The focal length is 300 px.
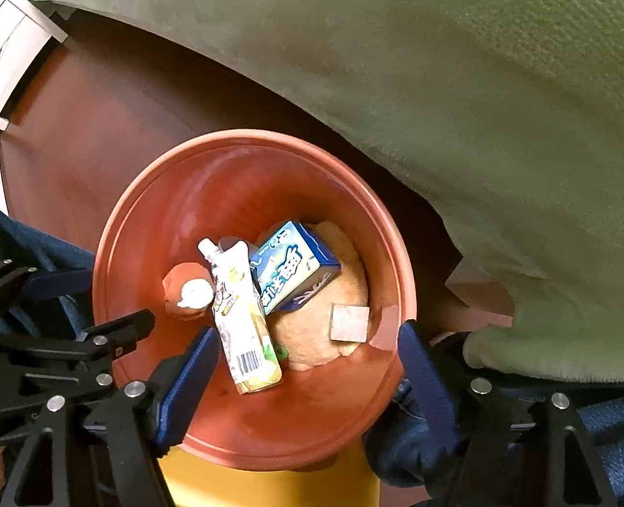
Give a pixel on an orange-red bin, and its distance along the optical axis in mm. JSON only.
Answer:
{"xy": [151, 226], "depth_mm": 231}

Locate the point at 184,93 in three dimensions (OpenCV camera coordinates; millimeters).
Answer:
(-254, -321, 499)

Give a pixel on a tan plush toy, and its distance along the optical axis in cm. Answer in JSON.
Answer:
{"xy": [311, 333], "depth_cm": 27.2}

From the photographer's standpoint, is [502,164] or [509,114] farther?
[502,164]

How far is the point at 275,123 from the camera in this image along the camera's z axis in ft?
1.486

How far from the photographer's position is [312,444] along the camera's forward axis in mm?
168

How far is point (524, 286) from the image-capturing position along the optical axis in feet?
0.535

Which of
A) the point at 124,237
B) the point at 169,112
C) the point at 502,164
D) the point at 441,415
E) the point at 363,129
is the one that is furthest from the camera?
the point at 169,112

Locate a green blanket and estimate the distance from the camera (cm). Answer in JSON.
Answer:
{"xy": [477, 61], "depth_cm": 7.0}

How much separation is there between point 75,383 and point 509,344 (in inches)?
9.73

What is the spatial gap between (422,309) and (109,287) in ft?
1.275

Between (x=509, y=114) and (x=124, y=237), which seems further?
(x=124, y=237)

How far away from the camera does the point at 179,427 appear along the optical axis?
7.2 cm

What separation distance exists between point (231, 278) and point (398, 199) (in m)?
0.278

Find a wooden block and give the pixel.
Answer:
(348, 324)

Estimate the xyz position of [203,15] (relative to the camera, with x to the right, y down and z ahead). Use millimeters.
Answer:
(-83, -184, 165)

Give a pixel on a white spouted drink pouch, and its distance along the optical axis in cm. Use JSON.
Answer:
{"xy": [240, 319], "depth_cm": 24.6}

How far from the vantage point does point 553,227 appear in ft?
0.331

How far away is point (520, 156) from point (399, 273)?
8.6 cm

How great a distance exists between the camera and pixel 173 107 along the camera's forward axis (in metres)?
0.501

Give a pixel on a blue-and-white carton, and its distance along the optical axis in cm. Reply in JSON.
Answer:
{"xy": [291, 272], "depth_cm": 23.6}

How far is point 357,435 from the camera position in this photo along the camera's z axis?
0.152 meters

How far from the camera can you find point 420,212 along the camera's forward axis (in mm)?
419
